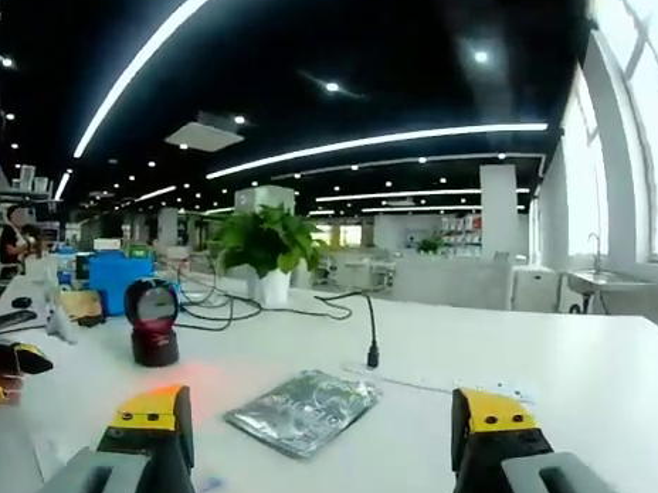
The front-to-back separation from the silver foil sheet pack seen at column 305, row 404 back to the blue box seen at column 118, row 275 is 10.5 inches.
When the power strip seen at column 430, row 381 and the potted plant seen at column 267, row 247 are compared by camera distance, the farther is the potted plant.
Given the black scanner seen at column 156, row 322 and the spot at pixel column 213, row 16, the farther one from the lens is the spot at pixel column 213, row 16.
